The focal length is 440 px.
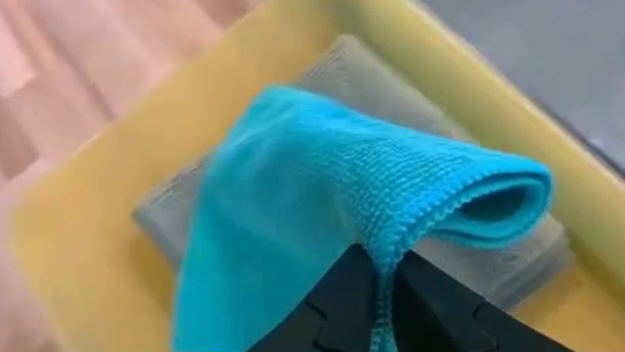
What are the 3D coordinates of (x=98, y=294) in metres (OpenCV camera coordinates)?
(-0.112, 0.062, 0.241)

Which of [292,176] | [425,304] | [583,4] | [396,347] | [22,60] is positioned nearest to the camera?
[425,304]

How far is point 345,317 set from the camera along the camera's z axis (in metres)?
0.069

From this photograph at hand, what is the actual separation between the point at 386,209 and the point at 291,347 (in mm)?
47

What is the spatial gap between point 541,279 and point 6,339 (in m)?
0.269

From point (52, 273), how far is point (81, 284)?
19 millimetres

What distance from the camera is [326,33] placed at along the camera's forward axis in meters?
0.225

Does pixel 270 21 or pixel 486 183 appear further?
pixel 270 21

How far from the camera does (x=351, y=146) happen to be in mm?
123

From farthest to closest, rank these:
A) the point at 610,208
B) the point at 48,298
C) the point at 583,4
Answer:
1. the point at 583,4
2. the point at 48,298
3. the point at 610,208

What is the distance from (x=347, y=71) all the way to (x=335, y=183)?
11.4cm

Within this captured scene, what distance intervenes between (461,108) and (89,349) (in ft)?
0.718

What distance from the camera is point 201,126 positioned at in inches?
10.08

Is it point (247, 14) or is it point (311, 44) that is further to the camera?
point (247, 14)

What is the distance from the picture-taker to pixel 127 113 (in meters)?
0.273

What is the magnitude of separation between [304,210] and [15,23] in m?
0.289

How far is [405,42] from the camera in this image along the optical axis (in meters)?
0.200

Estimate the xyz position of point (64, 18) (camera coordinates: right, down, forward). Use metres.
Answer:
(-0.163, -0.104, 0.307)

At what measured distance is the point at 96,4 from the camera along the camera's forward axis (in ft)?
1.003

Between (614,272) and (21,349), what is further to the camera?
(21,349)

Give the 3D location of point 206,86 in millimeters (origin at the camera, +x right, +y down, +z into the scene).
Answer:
(-60, -52, 264)

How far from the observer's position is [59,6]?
312 mm

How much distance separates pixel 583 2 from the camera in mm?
1127
